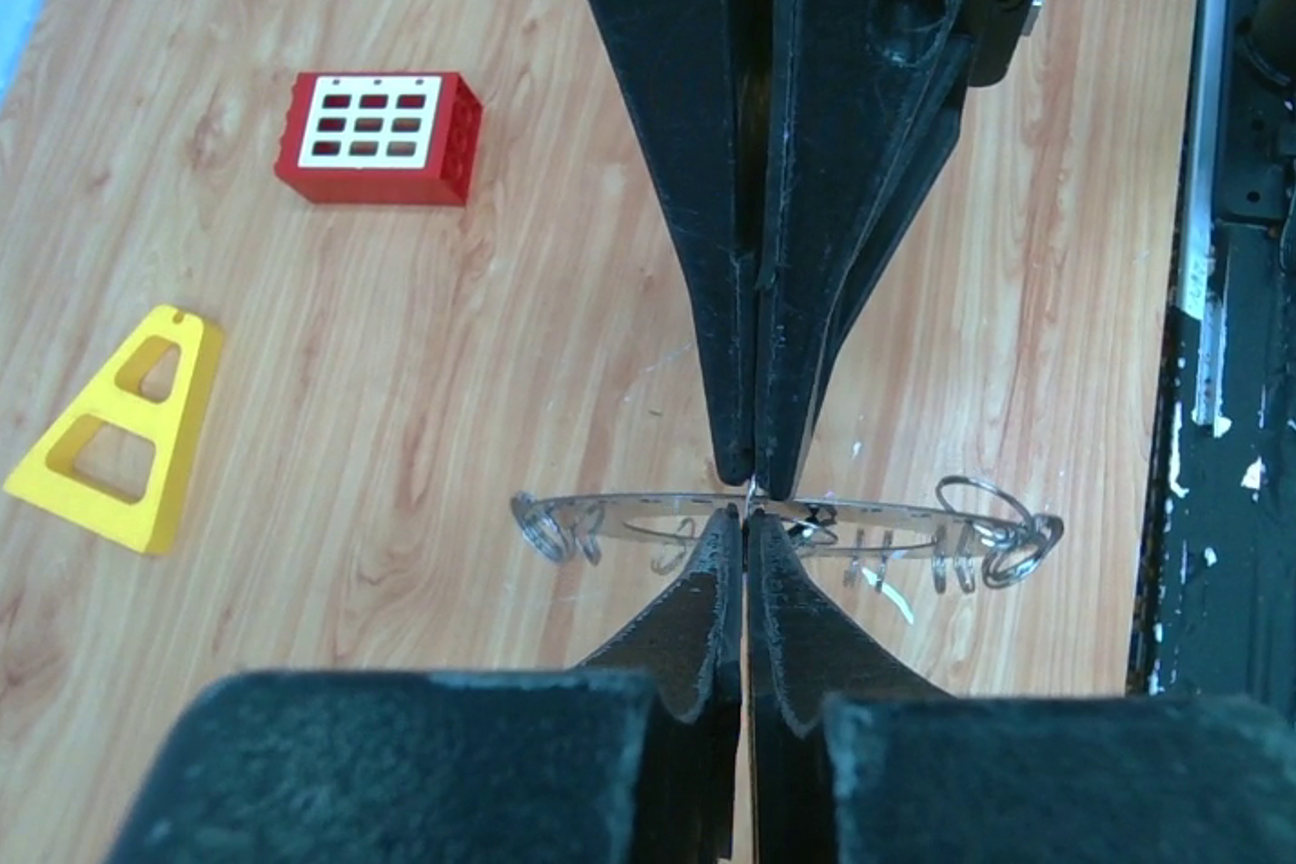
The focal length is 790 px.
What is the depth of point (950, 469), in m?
0.381
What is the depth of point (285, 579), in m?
0.406
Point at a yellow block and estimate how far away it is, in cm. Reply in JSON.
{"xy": [138, 523], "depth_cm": 40.5}
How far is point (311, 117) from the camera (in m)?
0.425
